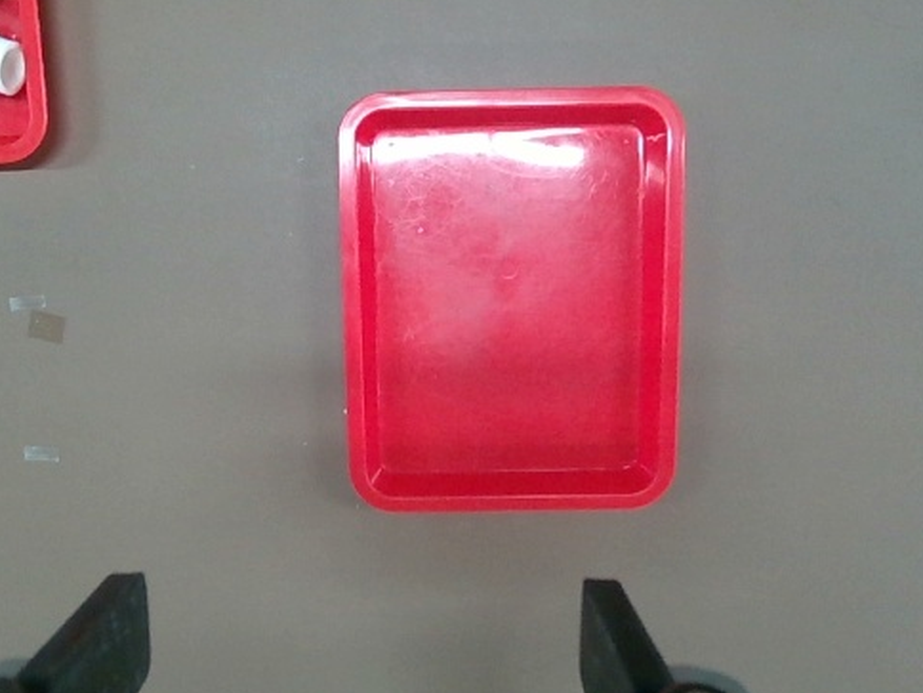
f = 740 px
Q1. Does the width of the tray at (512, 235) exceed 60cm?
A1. no

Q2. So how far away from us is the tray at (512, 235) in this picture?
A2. roughly 23.5in

